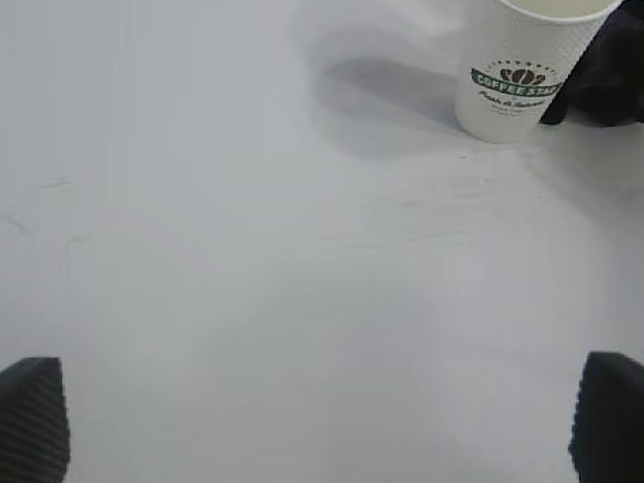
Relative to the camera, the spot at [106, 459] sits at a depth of 35 cm.
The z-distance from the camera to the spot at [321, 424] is 37 cm.
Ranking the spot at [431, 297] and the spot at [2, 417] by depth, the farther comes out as the spot at [431, 297].
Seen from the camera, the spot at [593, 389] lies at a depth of 12 cm.
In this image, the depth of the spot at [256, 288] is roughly 41 cm.
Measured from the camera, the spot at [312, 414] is 37 cm away.
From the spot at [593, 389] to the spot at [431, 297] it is 29 cm.
